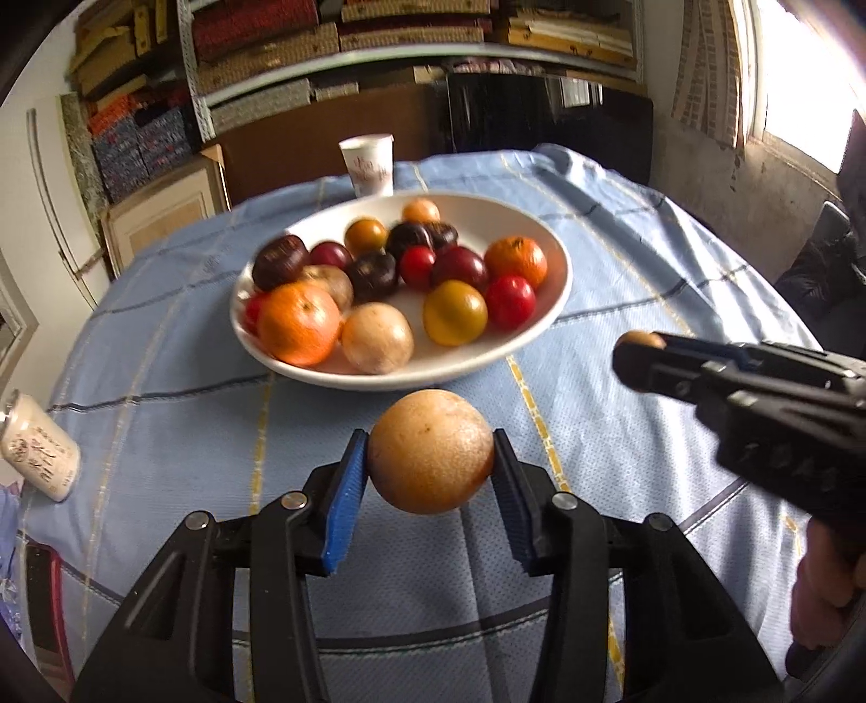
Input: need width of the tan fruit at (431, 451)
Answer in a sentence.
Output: The tan fruit at (431, 451) measures 0.045 metres across.
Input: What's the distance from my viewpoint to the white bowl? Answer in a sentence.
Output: The camera sees the white bowl at a depth of 0.207 metres.
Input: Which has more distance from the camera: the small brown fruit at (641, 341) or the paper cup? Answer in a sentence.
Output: Depth comparison of the paper cup and the small brown fruit at (641, 341): the farther is the paper cup.
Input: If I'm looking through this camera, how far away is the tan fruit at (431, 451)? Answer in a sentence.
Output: The distance from the camera to the tan fruit at (431, 451) is 0.101 metres.
